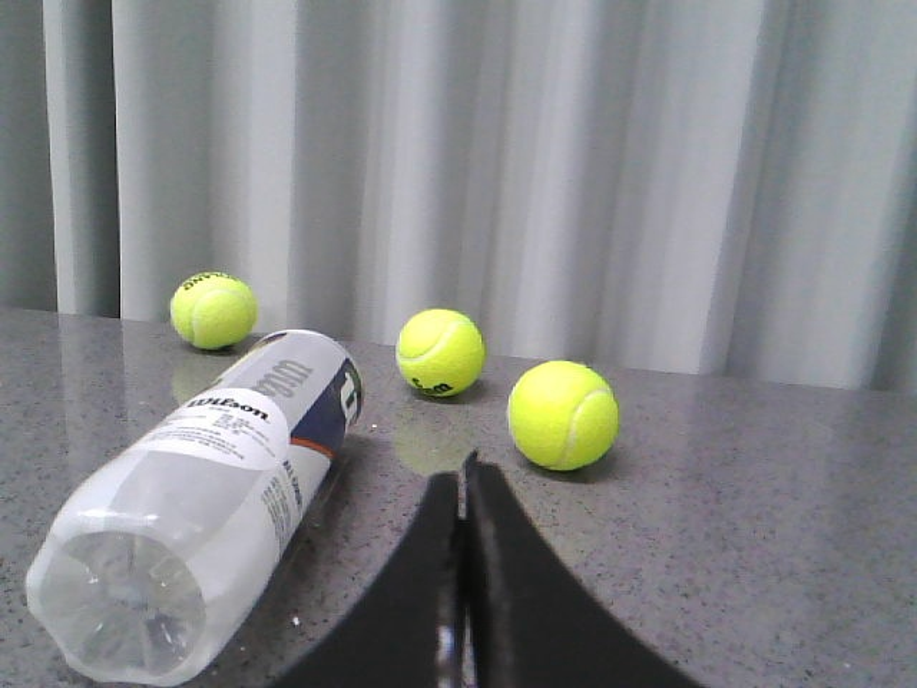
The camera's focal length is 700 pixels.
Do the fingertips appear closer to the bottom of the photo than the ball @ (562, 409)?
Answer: Yes.
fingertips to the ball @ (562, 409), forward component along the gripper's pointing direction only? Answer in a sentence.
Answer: Along where the gripper points, the separation between its tips and the ball @ (562, 409) is 266 mm.
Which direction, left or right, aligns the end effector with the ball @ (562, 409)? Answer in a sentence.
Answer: To bring the tool in line with the ball @ (562, 409), nudge it right.
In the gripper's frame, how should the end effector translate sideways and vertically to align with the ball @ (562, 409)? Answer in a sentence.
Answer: To line the gripper up with the ball @ (562, 409) in its own frame, it should move 57 mm right and 115 mm down.
